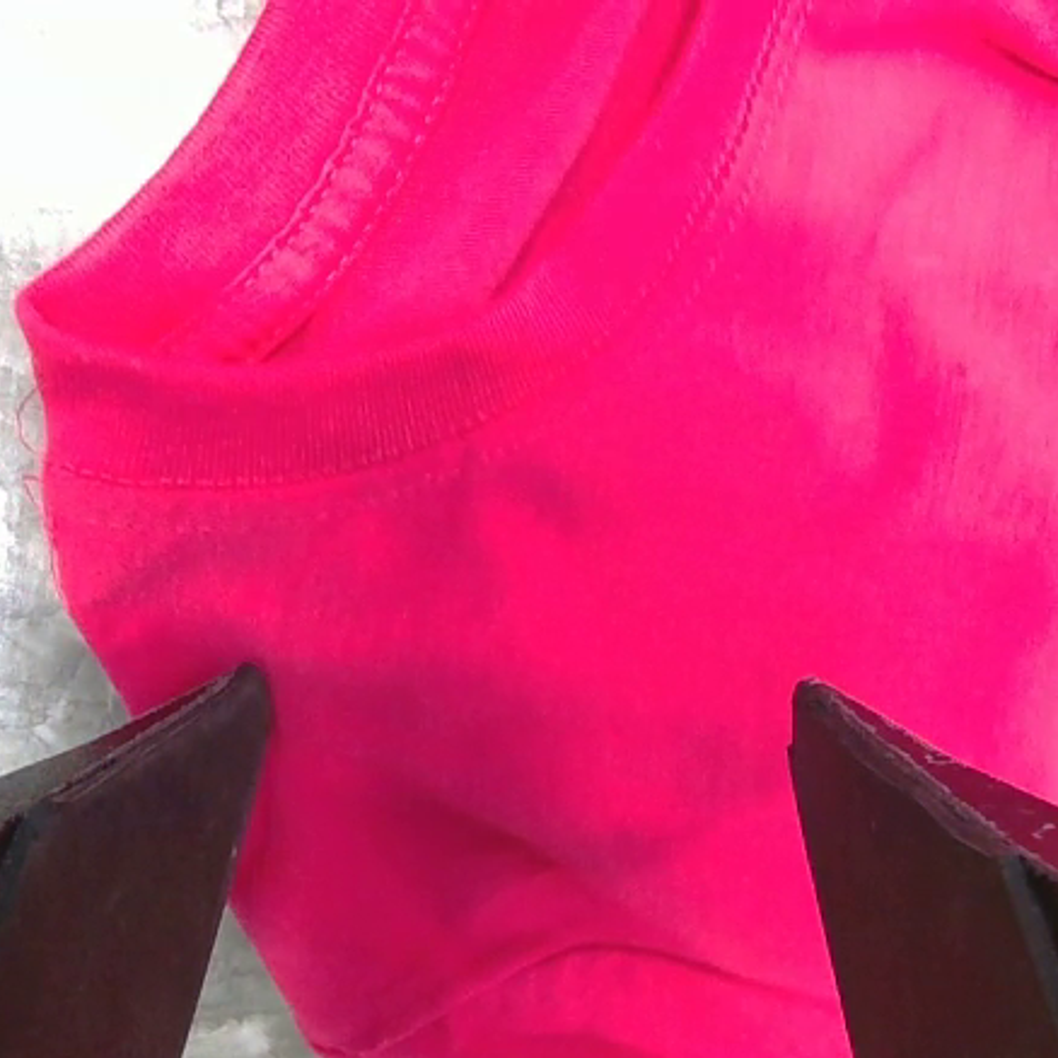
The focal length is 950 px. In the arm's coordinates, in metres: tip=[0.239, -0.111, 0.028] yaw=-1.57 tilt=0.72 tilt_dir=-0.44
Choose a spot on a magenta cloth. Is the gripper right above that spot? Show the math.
Magenta cloth: pixel (556, 380)
Spot straight below the gripper: (512, 685)
Gap right in the image ≈ 0.008 m
Gap up in the image ≈ 0.048 m
Image right, in the arm's axes = (cos(yaw), sin(yaw)) = (cos(-1.57), sin(-1.57)) = (0.001, -1.000)
Image up, in the arm's axes = (-sin(yaw), cos(yaw)) = (1.000, 0.001)
Move = gap right × image right + gap up × image up = 0.008 × (0.001, -1.000) + 0.048 × (1.000, 0.001) = (0.048, -0.008) m
Goal = tip + move = (0.239, -0.111) + (0.048, -0.008) = (0.287, -0.119) m
Distance to move = √(0.048² + (-0.008)²) = 0.049 m
Lined up (within 0.02 m)? 0.049 ≥ 0.02, so no
